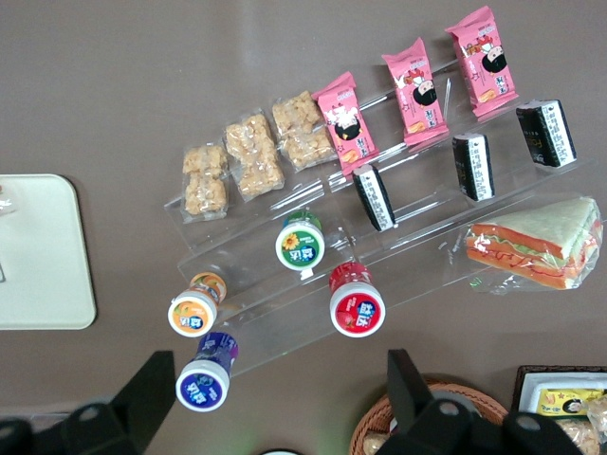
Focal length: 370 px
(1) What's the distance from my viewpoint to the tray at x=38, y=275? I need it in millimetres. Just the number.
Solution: 608
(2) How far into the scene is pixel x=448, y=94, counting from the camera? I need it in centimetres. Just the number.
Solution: 53
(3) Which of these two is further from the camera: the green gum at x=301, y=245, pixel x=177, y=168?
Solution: pixel x=177, y=168
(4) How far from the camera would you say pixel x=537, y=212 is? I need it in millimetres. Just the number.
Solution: 391
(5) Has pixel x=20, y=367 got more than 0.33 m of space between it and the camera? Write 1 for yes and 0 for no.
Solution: 1
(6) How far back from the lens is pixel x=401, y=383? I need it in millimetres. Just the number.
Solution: 113
